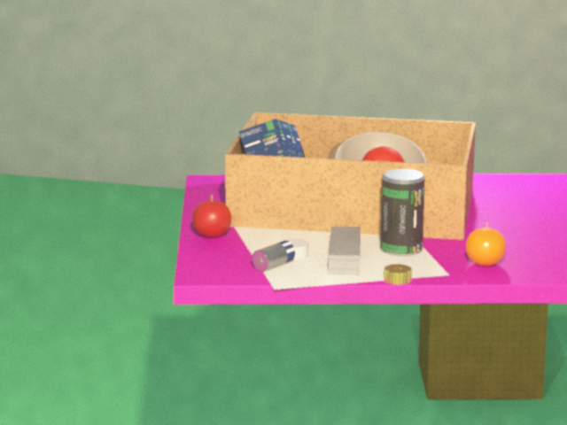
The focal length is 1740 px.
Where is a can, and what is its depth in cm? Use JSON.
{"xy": [402, 212], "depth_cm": 262.8}
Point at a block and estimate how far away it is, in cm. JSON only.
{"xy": [345, 251], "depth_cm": 258.6}
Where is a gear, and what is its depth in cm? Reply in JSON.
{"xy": [397, 274], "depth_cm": 253.4}
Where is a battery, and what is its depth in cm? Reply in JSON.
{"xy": [273, 255], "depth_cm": 258.3}
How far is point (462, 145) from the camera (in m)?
2.946
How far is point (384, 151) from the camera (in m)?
2.754
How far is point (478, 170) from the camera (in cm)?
552.3
